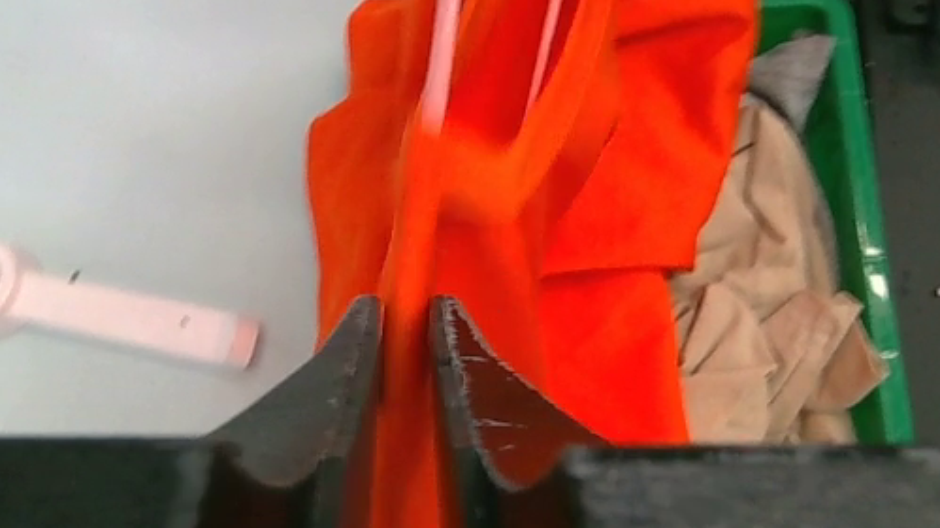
Which way is the green basket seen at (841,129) from the gripper, left or right? -> right
Robot, how far forward along the gripper's pointing direction is the green basket from your fingertips in millimetres? Roughly is fine. Leave out the unit. -> 178
